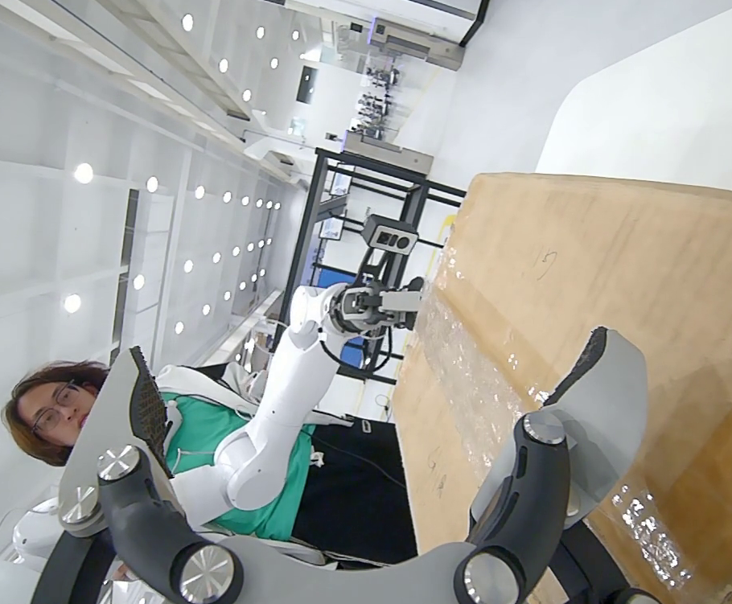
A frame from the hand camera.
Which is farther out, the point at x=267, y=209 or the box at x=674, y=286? The point at x=267, y=209.
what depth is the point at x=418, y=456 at 29.8 cm.
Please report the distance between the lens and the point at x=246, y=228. 650.6 cm.
